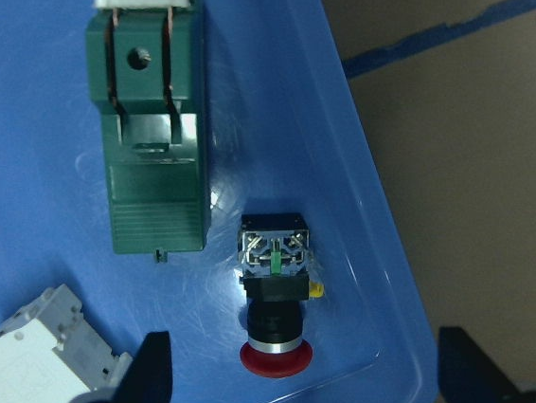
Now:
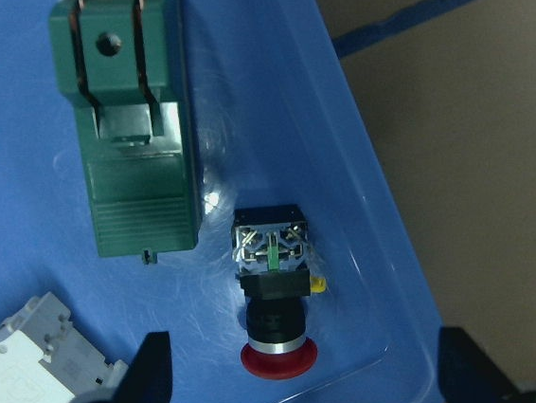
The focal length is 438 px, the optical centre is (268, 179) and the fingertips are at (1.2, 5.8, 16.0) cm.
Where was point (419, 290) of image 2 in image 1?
[410, 301]
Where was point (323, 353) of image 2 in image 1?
[318, 355]
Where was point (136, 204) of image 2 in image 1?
[151, 206]
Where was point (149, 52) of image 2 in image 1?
[174, 67]
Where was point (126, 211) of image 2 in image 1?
[141, 213]
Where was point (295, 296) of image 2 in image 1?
[294, 300]
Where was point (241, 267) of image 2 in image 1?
[245, 270]
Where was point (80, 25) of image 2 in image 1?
[114, 39]
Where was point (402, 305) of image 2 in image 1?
[393, 314]
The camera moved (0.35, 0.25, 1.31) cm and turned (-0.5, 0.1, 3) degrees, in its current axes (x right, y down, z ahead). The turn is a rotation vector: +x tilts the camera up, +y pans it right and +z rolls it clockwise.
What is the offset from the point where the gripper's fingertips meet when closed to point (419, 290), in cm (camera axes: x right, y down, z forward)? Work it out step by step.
Same point in image 1: (410, 301)
Lens distortion: small
Corrected for the turn = (410, 301) rotated by (0.5, -0.1, -3) degrees = (415, 289)
Disparity in x = 415 - 419 = -4 px, too small to triangulate
Depth ≈ 21.4 cm
Right of the camera = (x - centre x) · depth / focal length = (419 - 268) · 21.4 / 438 = 7.4 cm
Down from the camera = (y - centre y) · depth / focal length = (290 - 179) · 21.4 / 438 = 5.4 cm
Offset = (right, down, depth) - fingertips = (7.4, 5.4, 21.4) - (1.2, 5.8, 16.0) = (6.2, -0.4, 5.4) cm
Would closing now pinch that exact spot? no
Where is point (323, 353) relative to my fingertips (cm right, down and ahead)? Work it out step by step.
Same point in image 1: (318, 355)
Lens distortion: small
Corrected for the turn = (318, 355) rotated by (0.5, -0.1, -3) degrees = (326, 348)
Disparity in y = 348 - 353 = -5 px, too small to triangulate
Depth ≈ 23.8 cm
Right of the camera = (x - centre x) · depth / focal length = (323 - 268) · 23.8 / 438 = 3.0 cm
Down from the camera = (y - centre y) · depth / focal length = (353 - 179) · 23.8 / 438 = 9.5 cm
Offset = (right, down, depth) - fingertips = (3.0, 9.5, 23.8) - (1.2, 5.8, 16.0) = (1.8, 3.7, 7.8) cm
Would closing now pinch that exact spot? no
